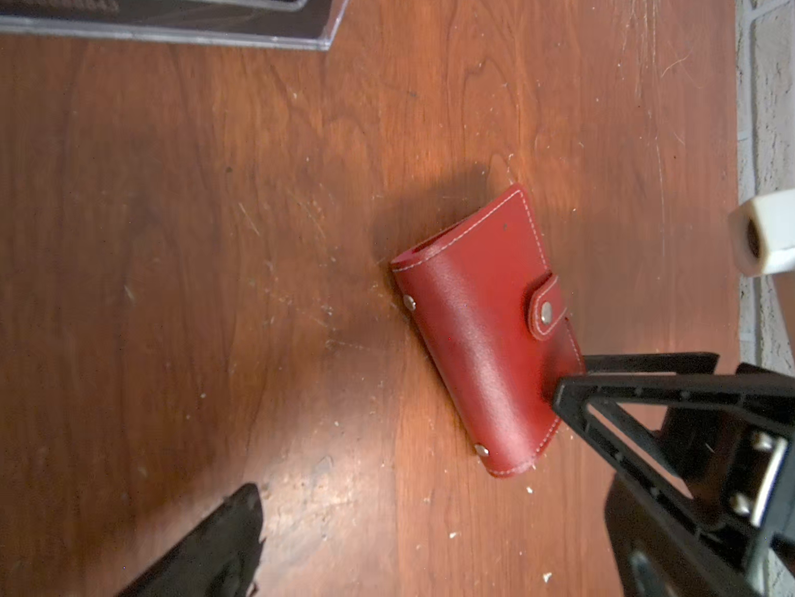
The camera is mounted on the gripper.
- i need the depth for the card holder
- roughly 5.5 inches
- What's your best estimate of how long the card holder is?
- roughly 4.2 inches
